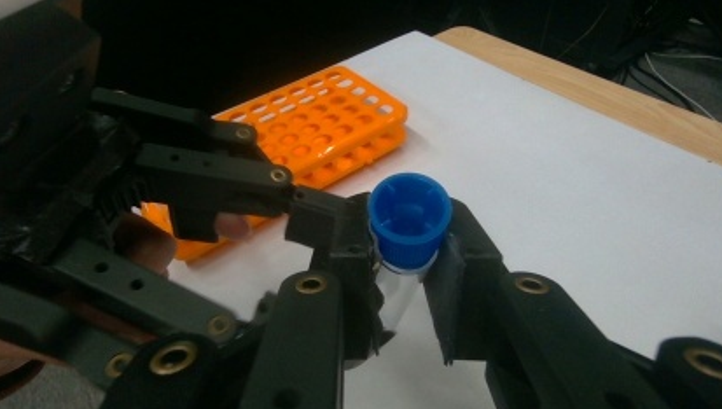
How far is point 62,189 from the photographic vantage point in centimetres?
10.5

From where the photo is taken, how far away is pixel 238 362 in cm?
6.2

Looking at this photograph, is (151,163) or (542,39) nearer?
(151,163)

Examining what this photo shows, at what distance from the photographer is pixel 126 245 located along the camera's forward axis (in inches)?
5.88

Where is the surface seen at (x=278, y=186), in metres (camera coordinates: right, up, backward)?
(-0.028, 0.006, -0.129)

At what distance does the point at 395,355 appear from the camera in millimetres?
248

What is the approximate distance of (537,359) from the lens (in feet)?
0.178

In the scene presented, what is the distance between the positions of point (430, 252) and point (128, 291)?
7.2cm

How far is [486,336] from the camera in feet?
0.261

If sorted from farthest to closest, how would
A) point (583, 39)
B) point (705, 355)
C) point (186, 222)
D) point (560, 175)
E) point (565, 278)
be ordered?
point (583, 39), point (560, 175), point (565, 278), point (186, 222), point (705, 355)

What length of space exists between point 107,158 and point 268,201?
52 mm

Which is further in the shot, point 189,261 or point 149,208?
point 189,261

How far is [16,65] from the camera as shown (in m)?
0.094

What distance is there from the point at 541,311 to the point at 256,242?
0.288m

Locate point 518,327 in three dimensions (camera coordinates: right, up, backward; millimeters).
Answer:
(26, -20, -62)

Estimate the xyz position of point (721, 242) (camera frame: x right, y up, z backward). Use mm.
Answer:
(265, -28, -278)

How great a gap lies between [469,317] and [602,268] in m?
0.249

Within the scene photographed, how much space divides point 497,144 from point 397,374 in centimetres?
24.5

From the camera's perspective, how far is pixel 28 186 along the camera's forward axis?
105 mm

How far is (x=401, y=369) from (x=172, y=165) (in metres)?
0.194

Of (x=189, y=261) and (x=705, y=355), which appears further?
(x=189, y=261)

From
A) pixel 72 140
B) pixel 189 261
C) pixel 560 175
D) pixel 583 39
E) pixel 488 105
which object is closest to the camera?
pixel 72 140

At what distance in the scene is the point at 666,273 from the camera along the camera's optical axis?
0.872ft
